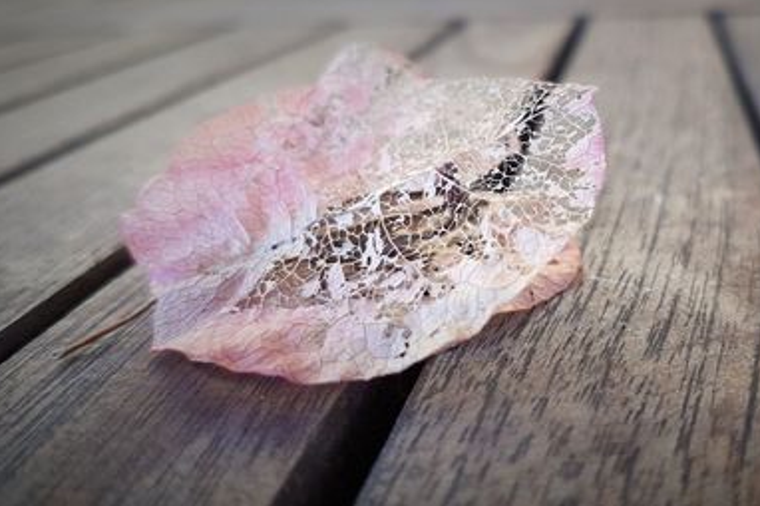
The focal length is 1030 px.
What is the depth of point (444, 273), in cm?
14.6
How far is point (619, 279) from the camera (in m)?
0.162
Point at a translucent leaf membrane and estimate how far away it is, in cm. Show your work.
Position in the image: (365, 218)
Edge pixels: (150, 277), (603, 154)
Size in the image = sqrt((603 - 150)**2 + (277 - 154)**2) = 469 px
Physical size ~ 7.0 cm
Depth = focal length * physical size / size in the image = 1030 * 7.0 / 469 = 15.4 cm
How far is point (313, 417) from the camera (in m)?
0.132
